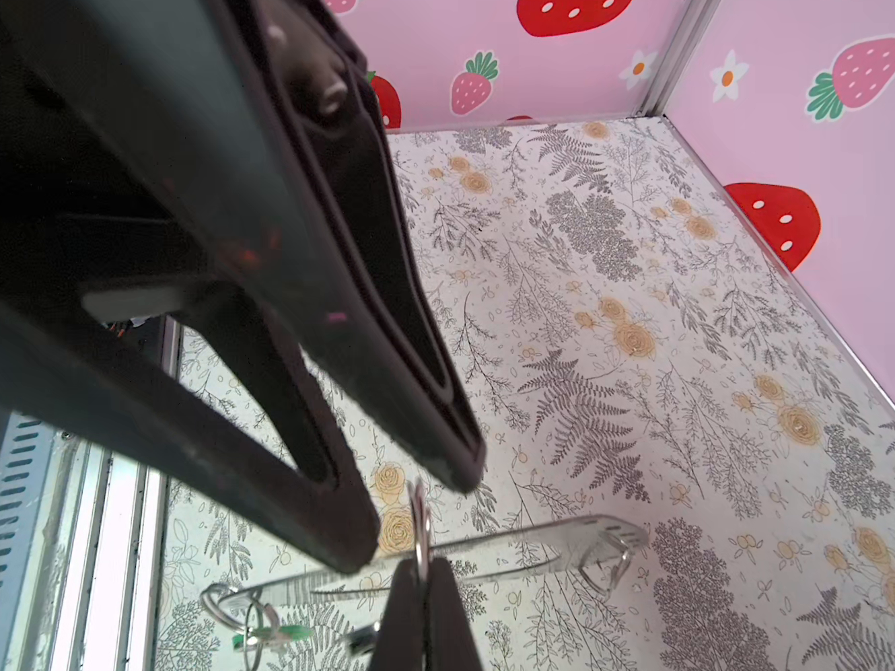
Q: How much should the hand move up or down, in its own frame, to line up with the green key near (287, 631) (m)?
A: 0.242m down
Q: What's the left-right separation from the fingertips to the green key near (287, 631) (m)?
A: 0.097m left
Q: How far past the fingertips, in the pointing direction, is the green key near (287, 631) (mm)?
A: 139mm
